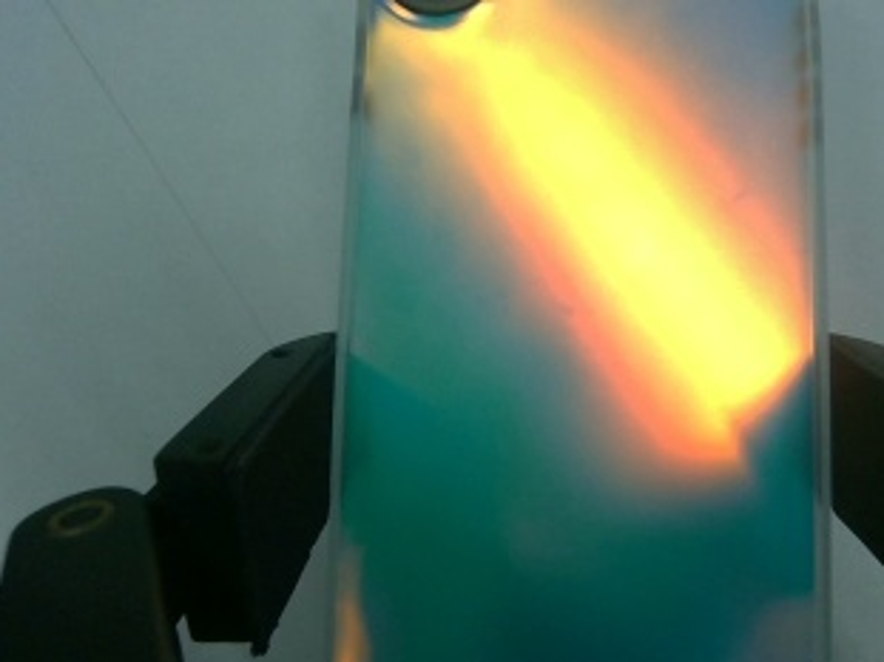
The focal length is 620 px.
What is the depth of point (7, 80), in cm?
15.7
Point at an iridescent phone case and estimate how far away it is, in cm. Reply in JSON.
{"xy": [575, 518], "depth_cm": 7.9}
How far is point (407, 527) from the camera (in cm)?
7.9
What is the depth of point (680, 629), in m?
0.078
